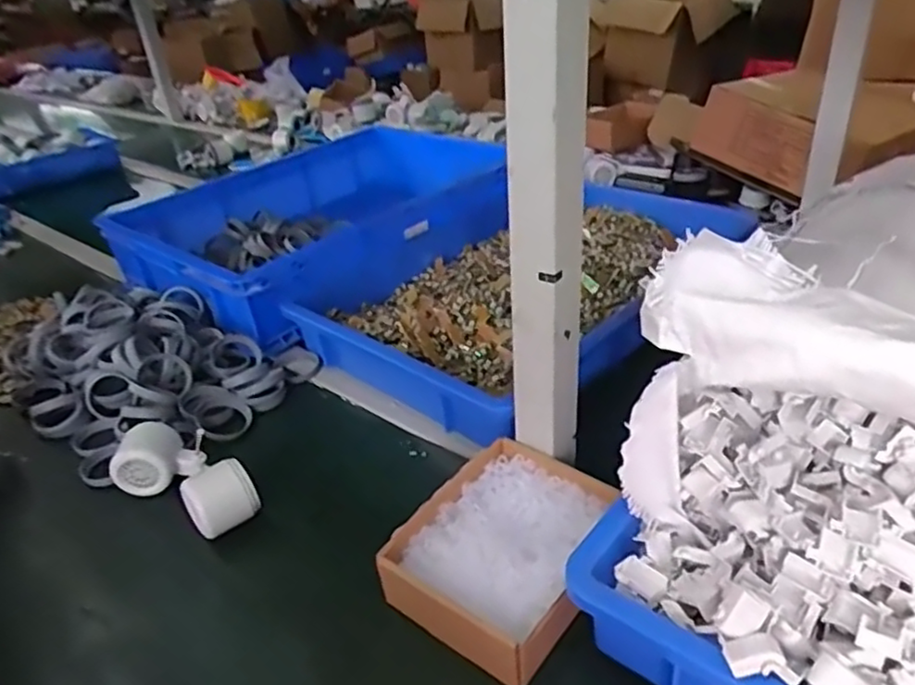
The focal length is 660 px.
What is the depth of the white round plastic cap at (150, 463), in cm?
66.0
